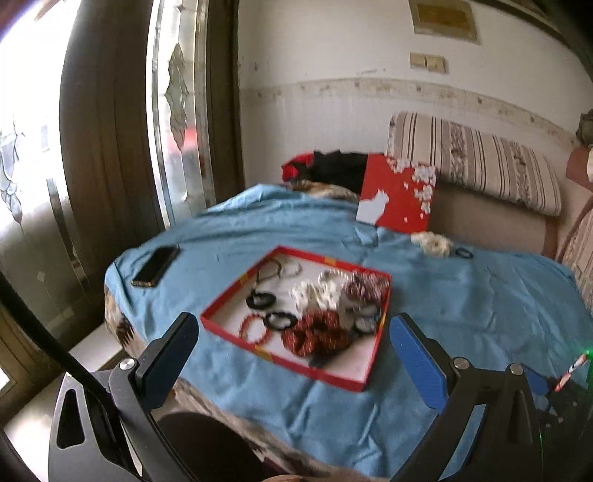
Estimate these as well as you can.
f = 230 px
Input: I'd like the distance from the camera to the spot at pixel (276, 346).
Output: 31.2 centimeters.
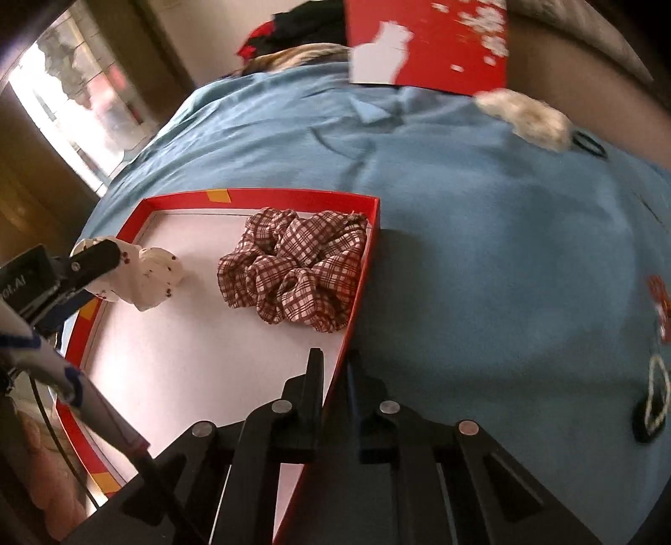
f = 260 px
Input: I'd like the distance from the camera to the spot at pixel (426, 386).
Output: 12.2 centimeters.
